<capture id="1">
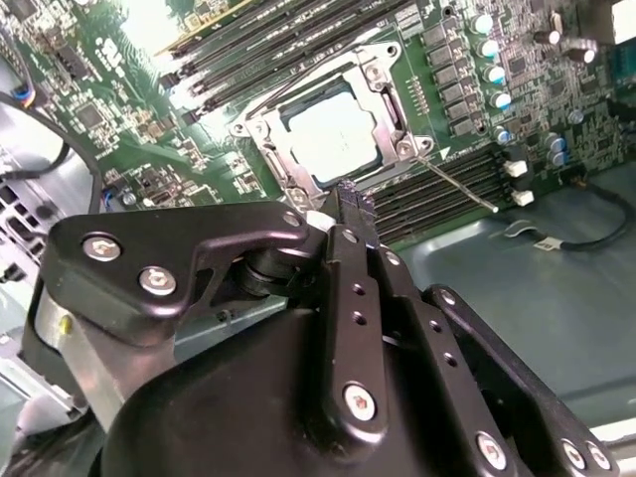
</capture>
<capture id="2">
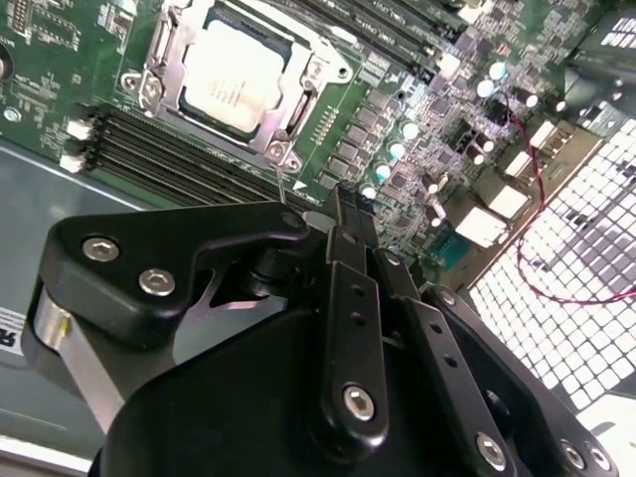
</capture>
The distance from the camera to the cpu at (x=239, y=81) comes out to 7.6 inches.
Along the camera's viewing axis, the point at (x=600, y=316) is 5.7 inches out.
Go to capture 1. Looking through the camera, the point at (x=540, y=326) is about 7.1 inches away.
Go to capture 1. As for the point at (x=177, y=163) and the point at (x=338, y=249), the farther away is the point at (x=177, y=163).
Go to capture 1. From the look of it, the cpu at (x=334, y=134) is 8.7 inches from the camera.
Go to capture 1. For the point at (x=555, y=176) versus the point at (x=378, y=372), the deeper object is the point at (x=555, y=176).
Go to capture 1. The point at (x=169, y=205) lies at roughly 10.0 inches from the camera.
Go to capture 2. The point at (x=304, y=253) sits 4.3 inches from the camera.
